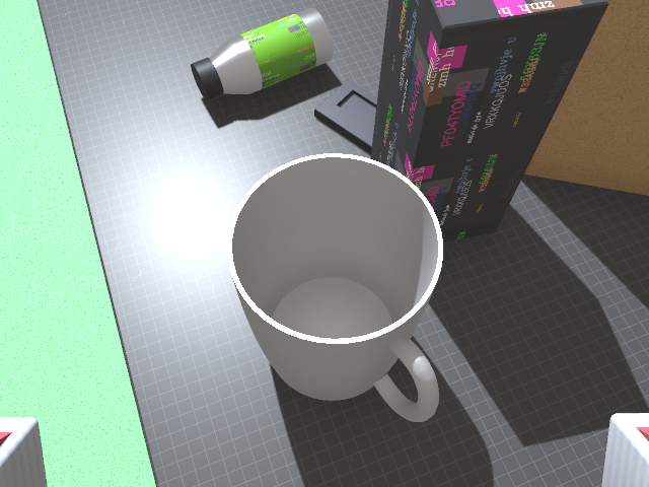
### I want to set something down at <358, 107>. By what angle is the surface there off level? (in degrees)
Approximately 0 deg.

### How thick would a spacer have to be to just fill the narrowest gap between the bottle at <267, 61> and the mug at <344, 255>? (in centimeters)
Approximately 15 cm.

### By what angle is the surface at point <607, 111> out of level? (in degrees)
Approximately 90 deg.

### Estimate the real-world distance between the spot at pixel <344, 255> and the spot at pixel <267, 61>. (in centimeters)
Approximately 17 cm.

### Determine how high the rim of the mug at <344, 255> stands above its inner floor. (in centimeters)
Approximately 12 cm.

